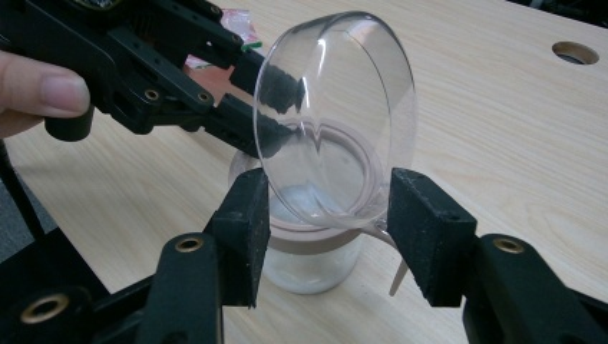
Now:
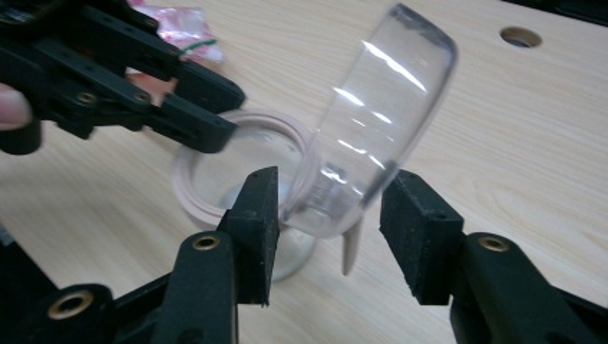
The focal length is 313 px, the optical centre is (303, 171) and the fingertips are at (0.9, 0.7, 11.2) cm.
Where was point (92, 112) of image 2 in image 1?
[154, 110]
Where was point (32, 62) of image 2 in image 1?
[105, 52]
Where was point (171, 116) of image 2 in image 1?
[229, 118]
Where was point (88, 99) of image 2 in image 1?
[153, 97]
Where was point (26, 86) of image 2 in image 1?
[94, 76]
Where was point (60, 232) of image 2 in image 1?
[104, 227]
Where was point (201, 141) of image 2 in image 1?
[254, 145]
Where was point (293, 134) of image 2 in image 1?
[354, 146]
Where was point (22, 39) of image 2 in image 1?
[99, 27]
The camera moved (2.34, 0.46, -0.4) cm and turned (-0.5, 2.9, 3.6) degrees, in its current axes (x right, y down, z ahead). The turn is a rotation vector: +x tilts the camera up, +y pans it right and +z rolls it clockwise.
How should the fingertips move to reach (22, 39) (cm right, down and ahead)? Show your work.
Match in image 1: (99, 27)
Lens distortion: small
Corrected for the turn = (99, 27) rotated by (0.5, -2.9, -3.6) degrees = (66, 33)
Shift in x = 66 - 22 = 44 px
Pixels from centre = 66 - 303 = -237 px
Depth = (focal length × move right - pixels from centre × move ahead) / shift = (313 × 2.34 - (-237) × (-0.4)) / 44 = (732.42 - 94.8) / 44 = 637.62 / 44 = 14.5 cm
Right of the camera = (x - centre x) × depth / focal length = (22 - 303) × 14.5 / 313 = -13.0 cm
Down from the camera = (y - centre y) × depth / focal length = (39 - 171) × 14.5 / 313 = -6.1 cm
From the fingertips = (right, down, depth) - fingertips = (-13.0, -6.1, 14.5) - (0.9, 0.7, 11.2) = (-13.9, -6.8, 3.3) cm
Would the fingertips close on that exact spot? no
